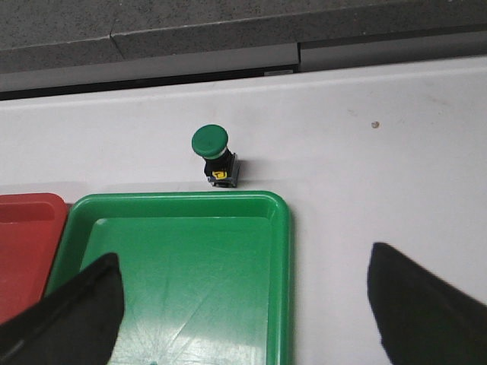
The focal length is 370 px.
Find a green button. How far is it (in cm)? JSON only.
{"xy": [210, 138], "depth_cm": 37.6}
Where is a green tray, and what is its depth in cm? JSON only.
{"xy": [203, 255], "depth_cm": 39.7}
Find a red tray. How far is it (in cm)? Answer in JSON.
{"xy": [33, 218], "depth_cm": 45.6}
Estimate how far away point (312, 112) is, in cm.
46.3
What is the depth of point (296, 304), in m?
0.356
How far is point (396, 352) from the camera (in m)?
0.099
